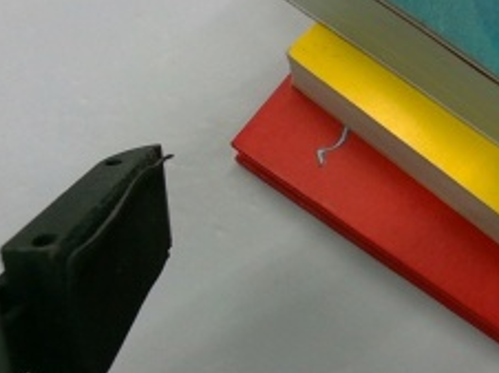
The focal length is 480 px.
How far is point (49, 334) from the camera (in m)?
0.061
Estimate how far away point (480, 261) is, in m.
0.117
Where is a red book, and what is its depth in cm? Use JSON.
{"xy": [358, 193], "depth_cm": 12.6}
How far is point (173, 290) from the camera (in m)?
0.132
